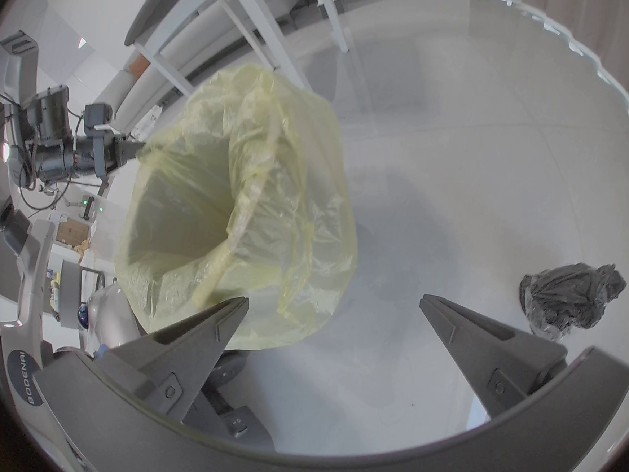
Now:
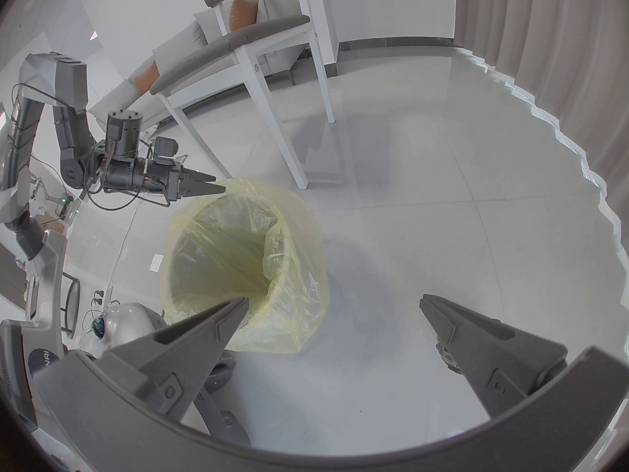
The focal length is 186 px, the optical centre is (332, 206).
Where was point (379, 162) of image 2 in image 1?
[410, 82]
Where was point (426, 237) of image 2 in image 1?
[486, 165]
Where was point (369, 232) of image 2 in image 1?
[411, 161]
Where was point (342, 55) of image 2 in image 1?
out of view
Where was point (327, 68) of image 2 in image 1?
[331, 5]
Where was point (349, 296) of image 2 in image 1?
[392, 248]
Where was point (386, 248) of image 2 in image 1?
[437, 180]
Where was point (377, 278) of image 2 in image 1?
[429, 220]
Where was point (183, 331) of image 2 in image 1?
on the gripper
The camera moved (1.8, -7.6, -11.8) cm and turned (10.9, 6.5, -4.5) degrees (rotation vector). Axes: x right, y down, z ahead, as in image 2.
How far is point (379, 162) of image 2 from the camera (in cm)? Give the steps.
In image 1: (410, 82)
Lens distortion: too large to triangulate
Depth by eye ~ 59.9 cm
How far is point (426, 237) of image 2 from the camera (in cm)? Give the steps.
In image 1: (486, 165)
Lens distortion: too large to triangulate
Depth by eye ~ 43.4 cm
